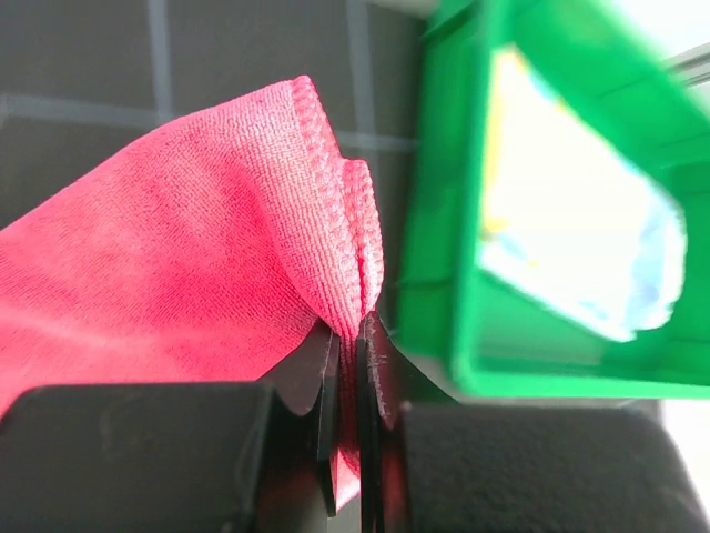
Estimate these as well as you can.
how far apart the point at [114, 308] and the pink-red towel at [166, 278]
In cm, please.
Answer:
2.0cm
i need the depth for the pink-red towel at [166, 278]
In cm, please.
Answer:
13.9cm
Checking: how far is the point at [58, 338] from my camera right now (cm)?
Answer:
13.8cm
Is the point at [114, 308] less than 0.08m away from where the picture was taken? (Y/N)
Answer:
N
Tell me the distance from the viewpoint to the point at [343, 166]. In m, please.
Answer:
0.127m
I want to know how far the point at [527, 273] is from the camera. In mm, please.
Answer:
297mm
